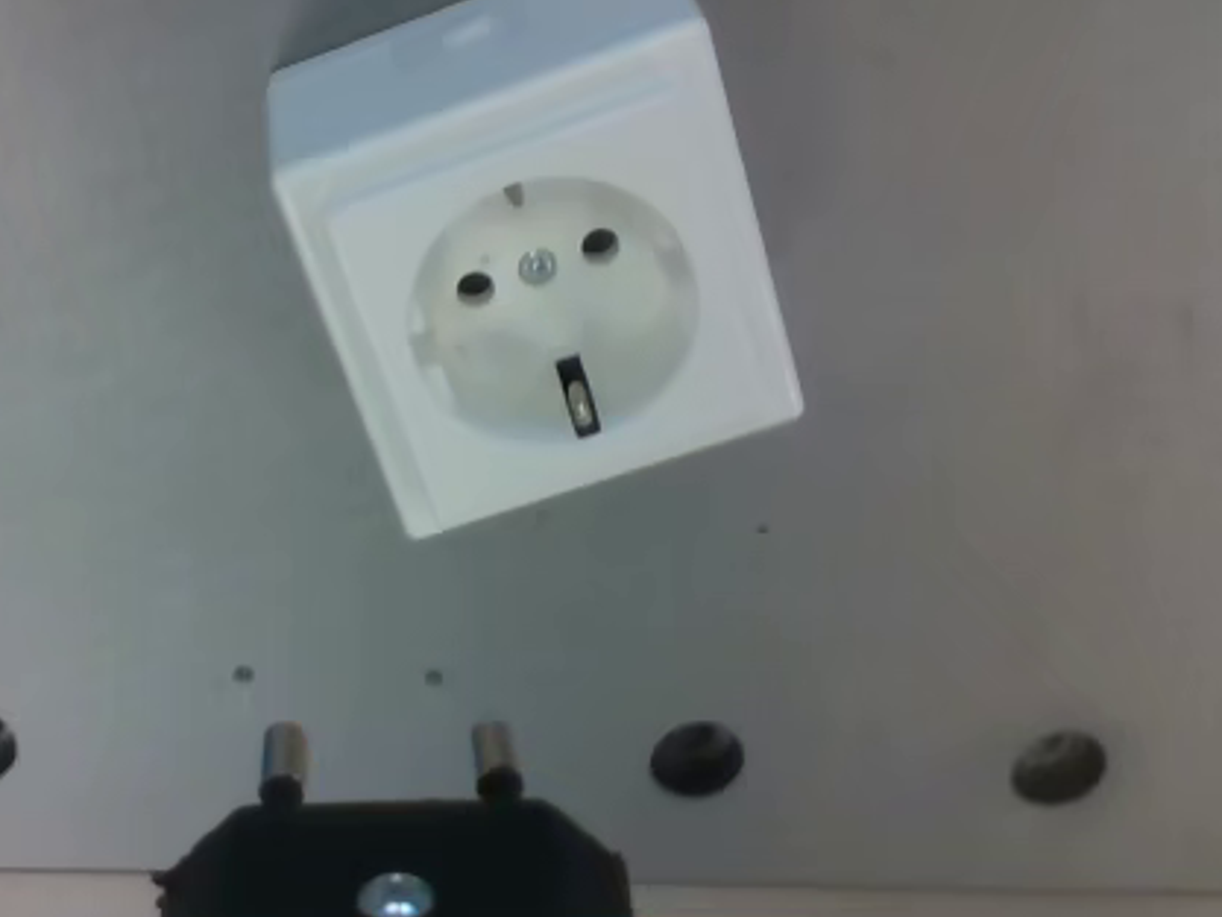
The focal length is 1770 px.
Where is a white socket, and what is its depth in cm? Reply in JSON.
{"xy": [508, 177], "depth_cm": 23.5}
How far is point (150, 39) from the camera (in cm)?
27.6
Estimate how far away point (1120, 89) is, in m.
0.284
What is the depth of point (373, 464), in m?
0.312
